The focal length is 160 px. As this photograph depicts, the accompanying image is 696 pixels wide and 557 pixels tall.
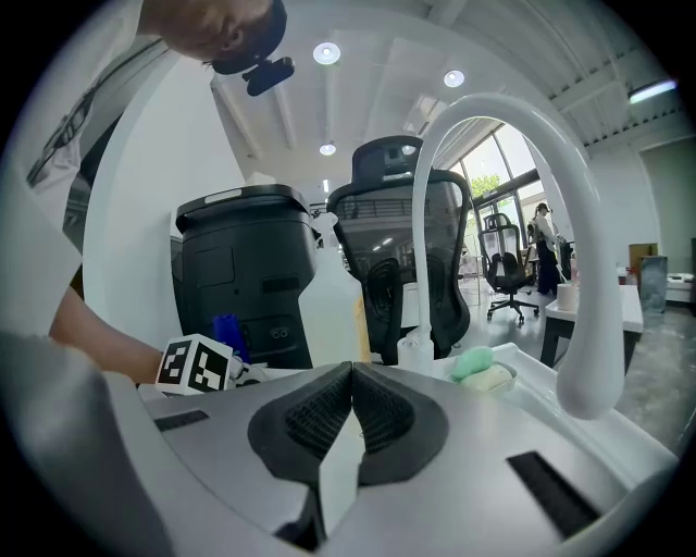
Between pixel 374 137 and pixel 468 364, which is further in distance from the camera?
pixel 374 137

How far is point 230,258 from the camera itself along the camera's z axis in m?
0.465

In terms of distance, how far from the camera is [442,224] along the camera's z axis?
531mm

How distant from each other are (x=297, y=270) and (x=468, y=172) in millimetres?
6858

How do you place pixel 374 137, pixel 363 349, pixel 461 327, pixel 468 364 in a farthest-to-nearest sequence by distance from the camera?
pixel 374 137
pixel 461 327
pixel 468 364
pixel 363 349

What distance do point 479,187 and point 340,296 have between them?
656.8cm

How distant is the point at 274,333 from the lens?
0.502 m

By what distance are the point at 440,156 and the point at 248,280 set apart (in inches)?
280.67

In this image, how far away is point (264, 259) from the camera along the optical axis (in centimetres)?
49.6

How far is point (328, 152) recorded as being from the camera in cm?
447.7

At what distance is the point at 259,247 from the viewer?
0.492m

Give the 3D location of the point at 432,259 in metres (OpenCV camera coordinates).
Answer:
(0.303, -0.080, 0.585)

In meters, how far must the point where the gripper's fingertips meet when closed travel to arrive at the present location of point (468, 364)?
0.267

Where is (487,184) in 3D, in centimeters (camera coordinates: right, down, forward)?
(424.5, -302.3, 384.8)

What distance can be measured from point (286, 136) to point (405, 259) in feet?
23.089

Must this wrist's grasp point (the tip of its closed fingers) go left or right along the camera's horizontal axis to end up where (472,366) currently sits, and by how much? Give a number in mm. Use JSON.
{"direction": "right", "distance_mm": 220}

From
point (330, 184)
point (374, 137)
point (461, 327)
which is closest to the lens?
point (461, 327)

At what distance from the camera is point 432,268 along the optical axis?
1.930 feet

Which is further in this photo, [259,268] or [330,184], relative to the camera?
[330,184]

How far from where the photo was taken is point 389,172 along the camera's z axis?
464 mm

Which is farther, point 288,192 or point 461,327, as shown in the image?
point 461,327

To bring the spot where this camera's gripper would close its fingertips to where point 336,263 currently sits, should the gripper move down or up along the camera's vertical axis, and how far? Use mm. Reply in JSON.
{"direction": "up", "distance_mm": 75}

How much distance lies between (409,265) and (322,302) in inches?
19.64

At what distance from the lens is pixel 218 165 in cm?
174.2

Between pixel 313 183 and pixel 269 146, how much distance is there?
2.361 meters

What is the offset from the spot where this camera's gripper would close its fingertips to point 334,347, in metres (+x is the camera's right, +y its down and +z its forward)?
(-0.014, 0.026, 0.080)

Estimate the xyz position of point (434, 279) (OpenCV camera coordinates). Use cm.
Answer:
(31.4, -0.6, 59.2)
